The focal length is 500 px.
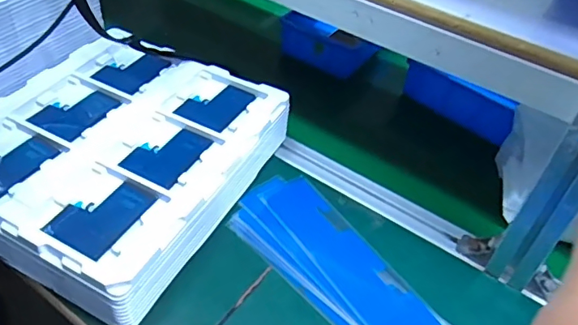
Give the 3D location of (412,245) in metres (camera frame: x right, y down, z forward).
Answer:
(0.134, 0.091, 0.561)

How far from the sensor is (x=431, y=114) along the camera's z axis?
743 millimetres

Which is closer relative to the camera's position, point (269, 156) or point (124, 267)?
point (124, 267)

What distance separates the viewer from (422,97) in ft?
2.405

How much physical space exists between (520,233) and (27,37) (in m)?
0.627

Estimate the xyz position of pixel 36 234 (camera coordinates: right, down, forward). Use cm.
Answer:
(-22.7, 6.5, 44.0)

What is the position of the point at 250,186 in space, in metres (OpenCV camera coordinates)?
(-0.047, 0.028, 0.599)

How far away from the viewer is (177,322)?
0.470 metres

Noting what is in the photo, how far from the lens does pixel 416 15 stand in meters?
0.479

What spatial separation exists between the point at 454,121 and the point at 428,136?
0.175ft

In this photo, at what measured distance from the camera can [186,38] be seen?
0.852 metres

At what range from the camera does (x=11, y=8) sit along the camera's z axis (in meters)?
0.610

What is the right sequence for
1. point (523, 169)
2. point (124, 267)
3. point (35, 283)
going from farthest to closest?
point (523, 169) → point (35, 283) → point (124, 267)

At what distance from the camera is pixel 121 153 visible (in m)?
0.528

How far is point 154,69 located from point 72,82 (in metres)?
0.103

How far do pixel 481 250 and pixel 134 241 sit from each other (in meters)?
0.362

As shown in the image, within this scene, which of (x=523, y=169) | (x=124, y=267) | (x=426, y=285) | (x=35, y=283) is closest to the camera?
(x=124, y=267)

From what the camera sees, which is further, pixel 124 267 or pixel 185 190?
pixel 185 190

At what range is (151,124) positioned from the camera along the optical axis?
566 mm

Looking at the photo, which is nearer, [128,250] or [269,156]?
[128,250]

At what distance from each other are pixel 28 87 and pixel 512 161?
1.901ft

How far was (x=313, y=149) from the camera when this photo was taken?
65.2 cm

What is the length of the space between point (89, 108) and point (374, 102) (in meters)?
0.426
